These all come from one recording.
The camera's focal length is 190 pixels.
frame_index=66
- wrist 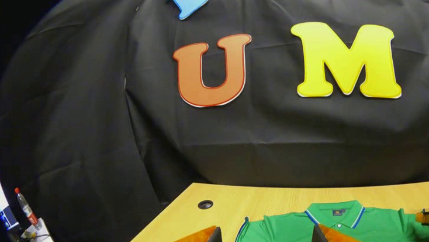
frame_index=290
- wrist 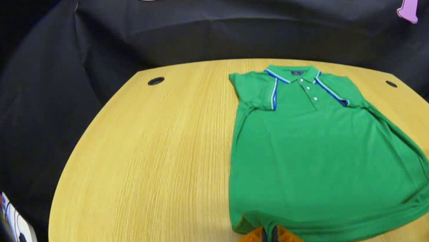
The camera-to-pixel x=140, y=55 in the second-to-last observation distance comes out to 70cm.
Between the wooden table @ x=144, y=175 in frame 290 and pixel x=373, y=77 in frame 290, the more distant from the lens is pixel x=373, y=77 in frame 290.
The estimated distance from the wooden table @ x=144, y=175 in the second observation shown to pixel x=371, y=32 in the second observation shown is 83cm.
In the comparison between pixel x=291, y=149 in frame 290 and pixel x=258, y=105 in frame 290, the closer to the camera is pixel x=291, y=149 in frame 290.
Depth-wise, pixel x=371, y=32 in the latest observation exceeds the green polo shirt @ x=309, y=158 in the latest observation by 21cm.
